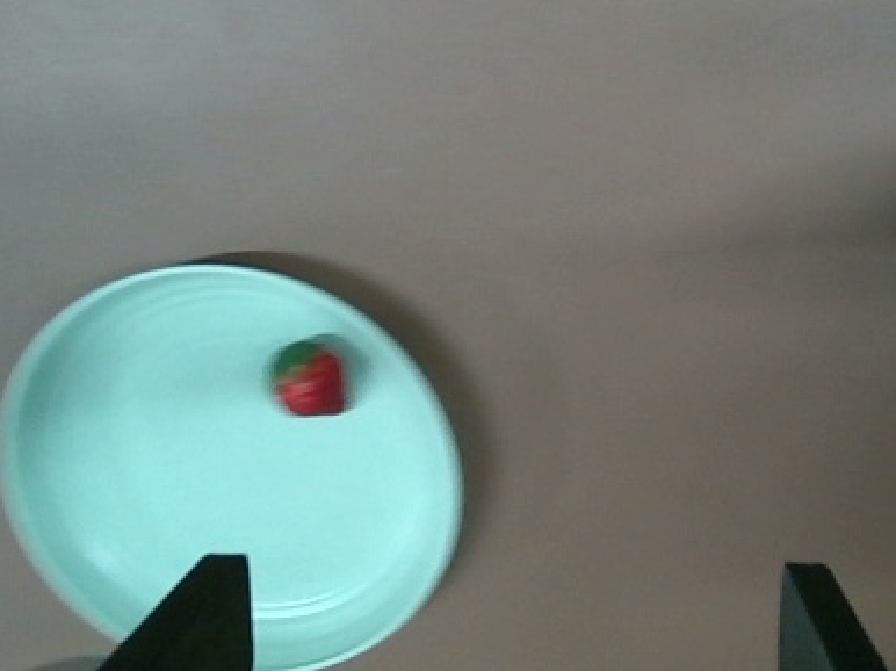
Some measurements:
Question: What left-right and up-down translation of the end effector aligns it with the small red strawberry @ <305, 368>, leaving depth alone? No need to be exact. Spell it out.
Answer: ten centimetres to the left, then zero centimetres up

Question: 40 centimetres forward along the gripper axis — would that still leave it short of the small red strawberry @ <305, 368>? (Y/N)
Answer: N

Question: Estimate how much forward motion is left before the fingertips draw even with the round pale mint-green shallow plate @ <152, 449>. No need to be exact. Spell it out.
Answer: twenty-four centimetres

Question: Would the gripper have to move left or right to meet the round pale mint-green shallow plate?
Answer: left

